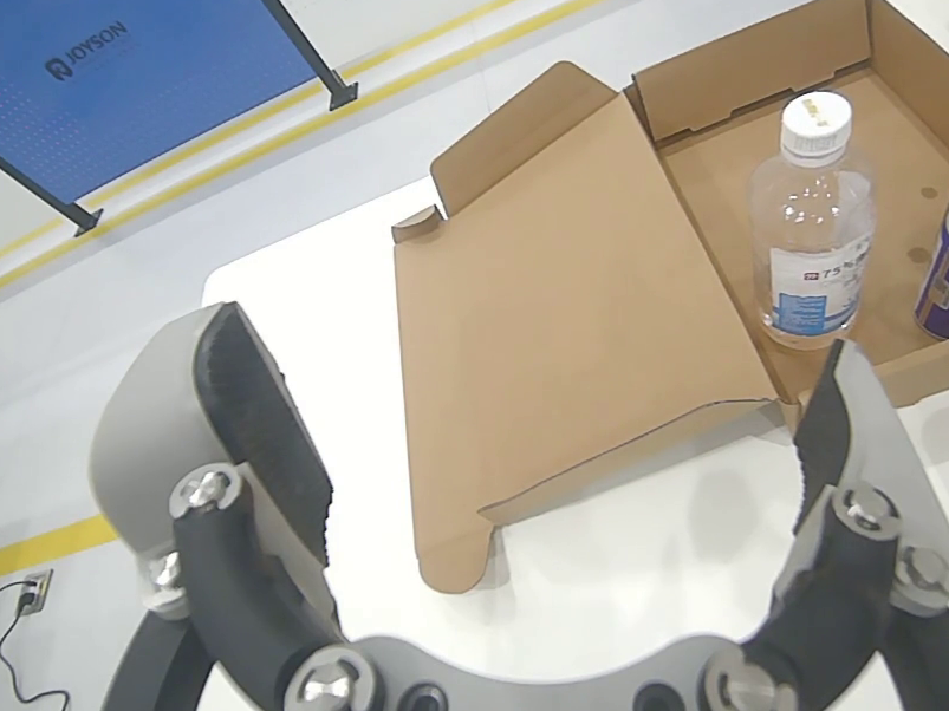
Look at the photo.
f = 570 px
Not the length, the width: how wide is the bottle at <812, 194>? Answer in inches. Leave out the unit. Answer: 2.4
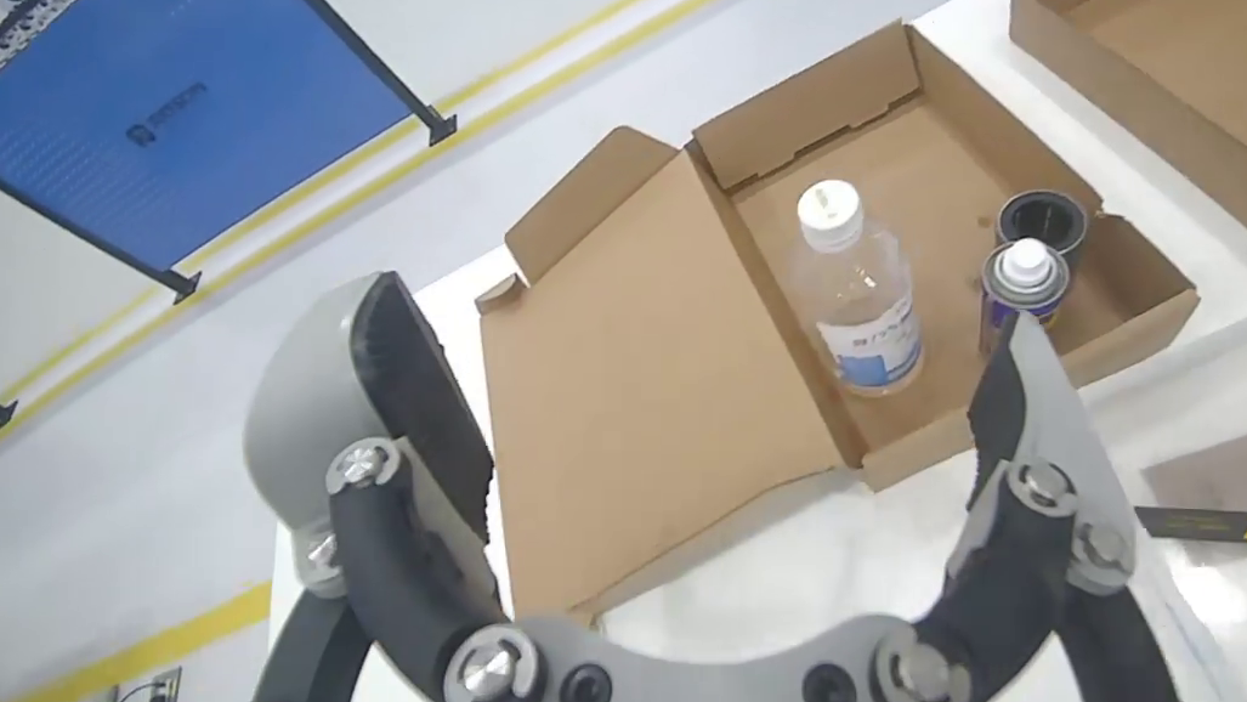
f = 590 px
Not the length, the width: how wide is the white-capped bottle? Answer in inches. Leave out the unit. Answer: 2.4
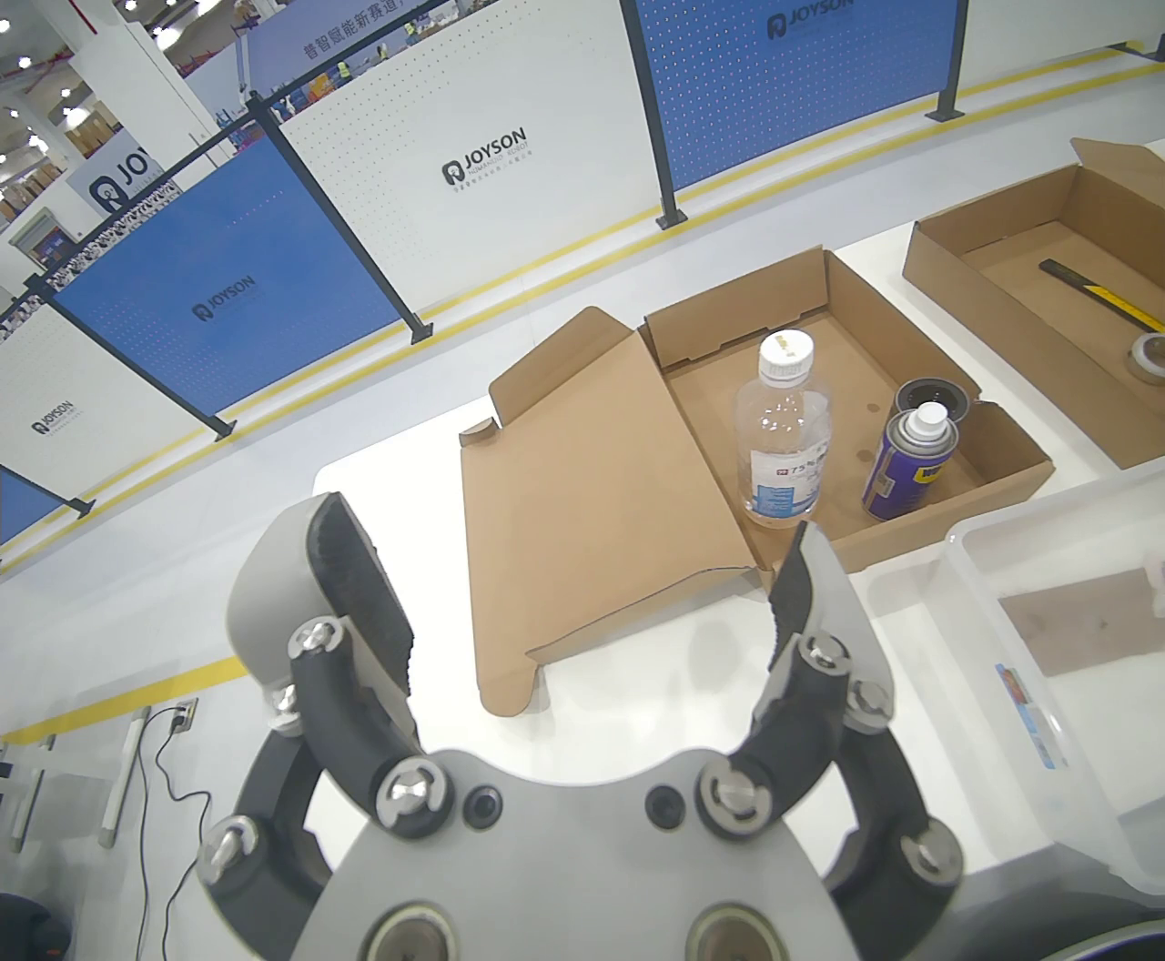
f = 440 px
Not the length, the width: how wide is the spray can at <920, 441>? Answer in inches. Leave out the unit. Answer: 1.8
